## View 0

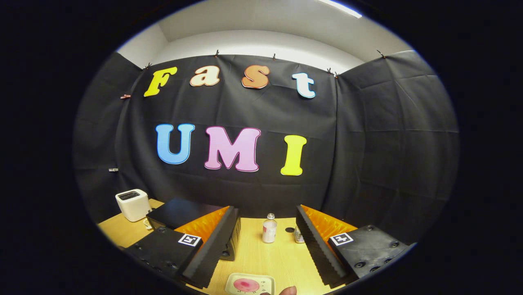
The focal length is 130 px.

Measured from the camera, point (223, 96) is 805mm away.
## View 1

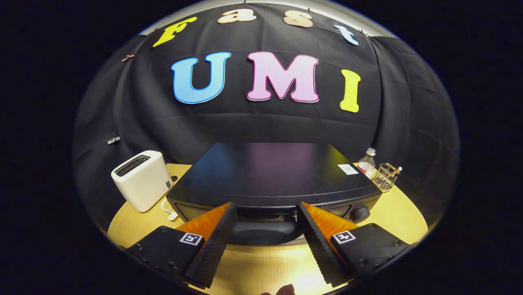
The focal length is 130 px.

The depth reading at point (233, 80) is 544mm.
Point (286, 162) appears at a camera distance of 252mm.
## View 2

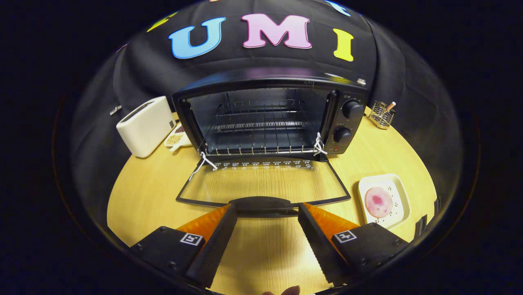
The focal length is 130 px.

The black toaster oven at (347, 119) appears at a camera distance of 213mm.
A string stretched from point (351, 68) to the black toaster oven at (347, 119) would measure 731mm.
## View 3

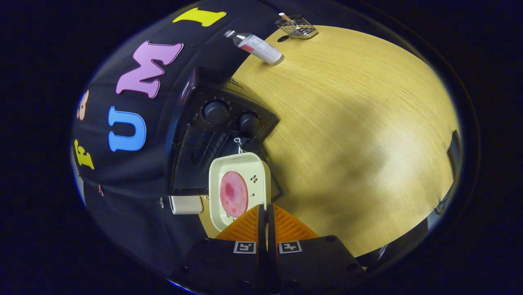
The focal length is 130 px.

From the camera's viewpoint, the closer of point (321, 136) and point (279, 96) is point (321, 136).
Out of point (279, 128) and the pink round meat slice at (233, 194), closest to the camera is the pink round meat slice at (233, 194).
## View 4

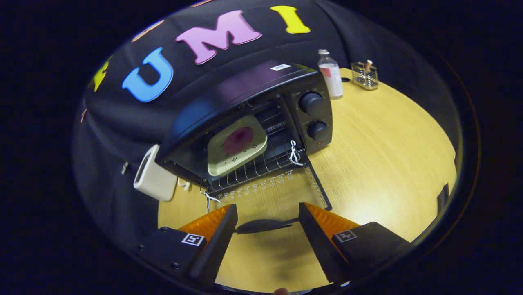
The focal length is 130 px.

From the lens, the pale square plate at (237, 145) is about 288mm away.
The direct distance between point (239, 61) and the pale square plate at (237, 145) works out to 549mm.
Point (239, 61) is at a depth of 502mm.
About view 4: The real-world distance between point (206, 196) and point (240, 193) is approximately 86mm.
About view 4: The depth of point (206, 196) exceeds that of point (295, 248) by 119mm.
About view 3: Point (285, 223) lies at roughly 100mm from the camera.
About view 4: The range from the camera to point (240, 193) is 310mm.
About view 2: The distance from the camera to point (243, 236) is 180mm.
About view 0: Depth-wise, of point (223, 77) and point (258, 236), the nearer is point (258, 236).
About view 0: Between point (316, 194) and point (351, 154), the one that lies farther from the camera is point (316, 194).
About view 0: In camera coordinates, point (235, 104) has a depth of 819mm.
